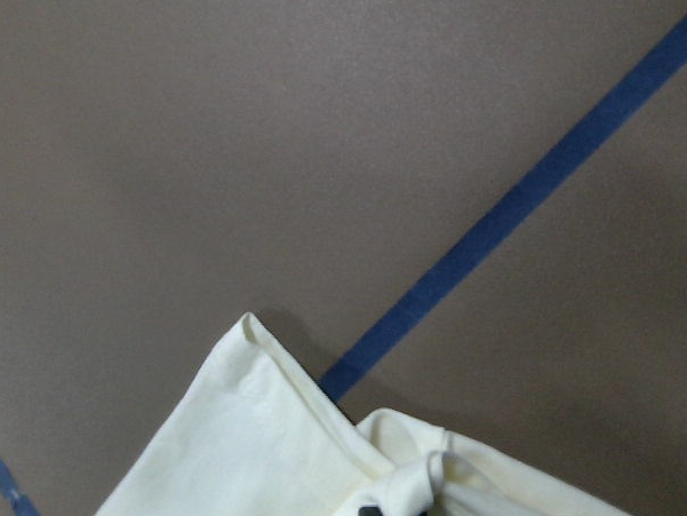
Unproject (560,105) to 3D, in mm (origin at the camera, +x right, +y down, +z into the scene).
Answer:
(69, -48, 166)

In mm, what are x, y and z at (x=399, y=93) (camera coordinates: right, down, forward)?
(19, -57, 181)

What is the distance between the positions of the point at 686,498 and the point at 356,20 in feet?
0.604

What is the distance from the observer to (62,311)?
22.3cm

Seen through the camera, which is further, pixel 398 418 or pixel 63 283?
pixel 63 283

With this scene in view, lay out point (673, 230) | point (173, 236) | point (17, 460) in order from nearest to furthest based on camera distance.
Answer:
point (673, 230) < point (173, 236) < point (17, 460)

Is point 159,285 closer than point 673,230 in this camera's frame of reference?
No

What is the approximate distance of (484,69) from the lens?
0.173 m

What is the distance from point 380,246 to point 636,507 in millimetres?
111

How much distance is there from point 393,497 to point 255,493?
62mm

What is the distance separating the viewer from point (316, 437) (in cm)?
18.0

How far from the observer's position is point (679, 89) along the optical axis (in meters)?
0.157

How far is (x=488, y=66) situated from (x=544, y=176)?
0.041m

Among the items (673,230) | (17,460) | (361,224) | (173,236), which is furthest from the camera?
(17,460)

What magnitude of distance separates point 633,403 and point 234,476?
0.444ft

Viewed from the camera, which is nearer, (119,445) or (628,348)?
(628,348)

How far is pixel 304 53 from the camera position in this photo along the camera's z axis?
19.2 centimetres

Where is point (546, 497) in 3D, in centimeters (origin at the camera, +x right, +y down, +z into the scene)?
(5.8, 6.8, 15.1)

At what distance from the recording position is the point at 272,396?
18.8cm

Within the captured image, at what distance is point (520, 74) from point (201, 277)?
13.4 centimetres

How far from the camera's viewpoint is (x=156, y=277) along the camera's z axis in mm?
210

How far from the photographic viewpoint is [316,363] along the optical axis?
188mm

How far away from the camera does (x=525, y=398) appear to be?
0.166 metres
